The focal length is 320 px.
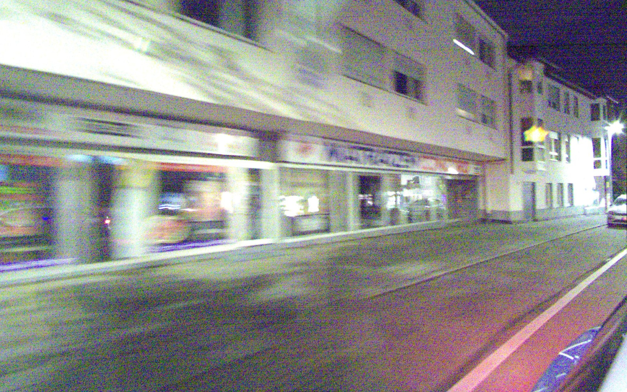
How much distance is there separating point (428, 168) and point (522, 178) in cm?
746

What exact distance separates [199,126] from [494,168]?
1621 centimetres

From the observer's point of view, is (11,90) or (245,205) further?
(245,205)

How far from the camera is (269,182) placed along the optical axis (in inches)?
339

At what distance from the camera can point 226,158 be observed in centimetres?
776

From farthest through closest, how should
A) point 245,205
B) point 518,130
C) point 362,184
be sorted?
point 362,184 → point 518,130 → point 245,205

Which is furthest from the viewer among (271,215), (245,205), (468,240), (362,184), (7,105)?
(362,184)

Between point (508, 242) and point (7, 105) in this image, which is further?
point (508, 242)

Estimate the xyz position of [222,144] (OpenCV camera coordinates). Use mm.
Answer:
(-2144, -1162, 7628)

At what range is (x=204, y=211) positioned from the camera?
742 centimetres

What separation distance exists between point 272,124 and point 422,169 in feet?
25.9

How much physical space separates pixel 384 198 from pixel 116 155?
28.9 feet

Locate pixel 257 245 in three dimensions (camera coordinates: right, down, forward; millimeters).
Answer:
(-1450, 1218, 8317)

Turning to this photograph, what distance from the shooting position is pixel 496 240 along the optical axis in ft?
34.2

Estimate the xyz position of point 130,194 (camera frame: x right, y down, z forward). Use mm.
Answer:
(-3711, -26, 6509)

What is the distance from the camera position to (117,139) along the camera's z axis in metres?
6.15

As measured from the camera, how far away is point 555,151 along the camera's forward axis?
68.8 ft

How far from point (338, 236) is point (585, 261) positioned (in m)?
6.12

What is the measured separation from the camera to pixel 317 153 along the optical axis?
9.64 metres

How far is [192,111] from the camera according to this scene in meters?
6.74

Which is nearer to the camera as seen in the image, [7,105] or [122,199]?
[7,105]

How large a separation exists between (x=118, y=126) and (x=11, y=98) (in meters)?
1.51

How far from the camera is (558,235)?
1186 cm
